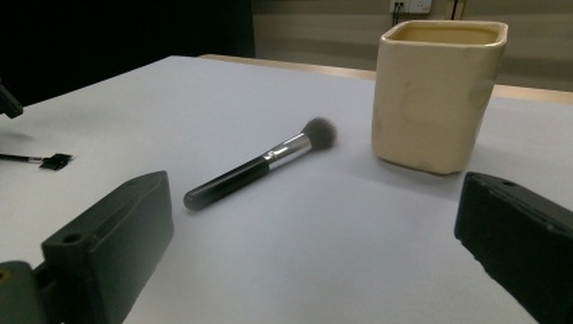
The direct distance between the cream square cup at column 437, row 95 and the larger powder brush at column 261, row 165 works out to 15.1 cm.
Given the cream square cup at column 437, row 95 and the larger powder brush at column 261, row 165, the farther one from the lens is the larger powder brush.
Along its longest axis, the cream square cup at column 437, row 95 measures 13.2 cm.
